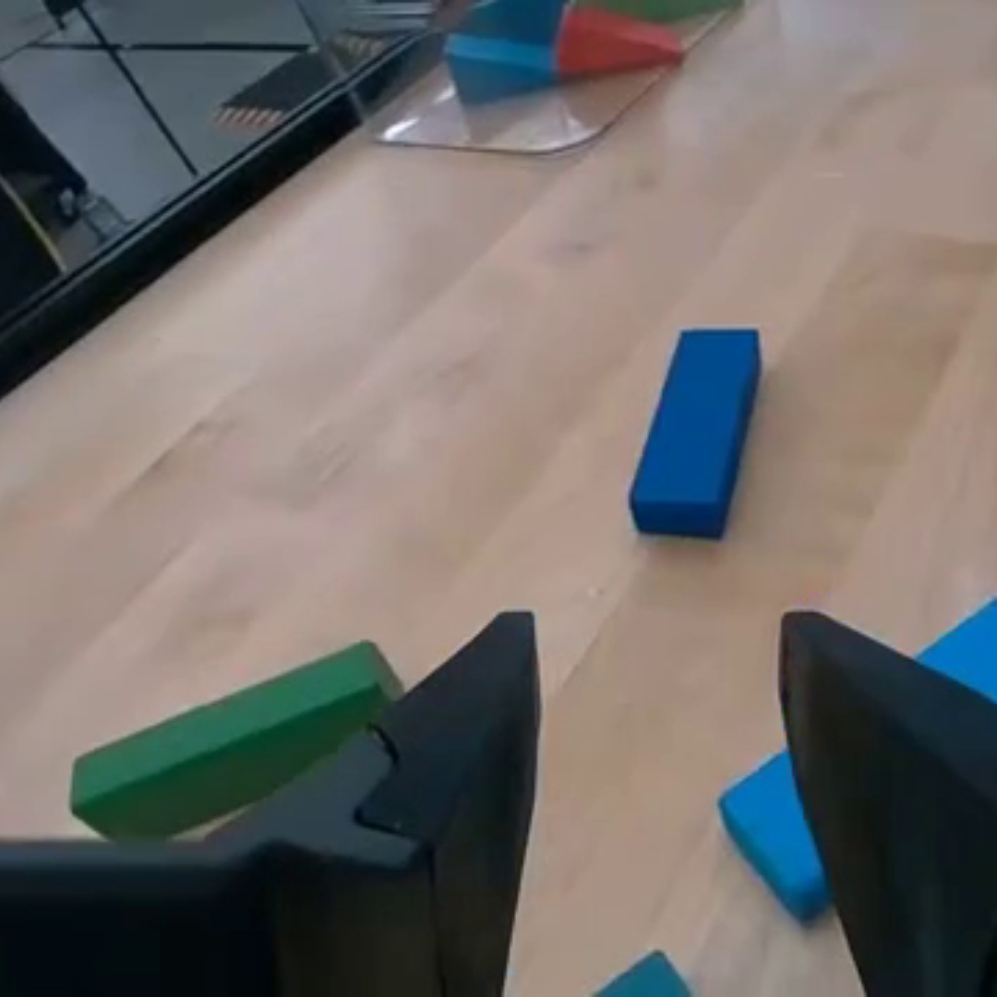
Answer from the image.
> Camera's view: is rightward or leftward the way to push the darker blue bar @ (699,430) so it ends up touching the green bar @ (231,743)?
1: leftward
2: rightward
1
> Viewing this image upside down (turned, not mirrored), which side of the darker blue bar @ (699,430) is the green bar @ (231,743) on, left or right?
1: left
2: right
2
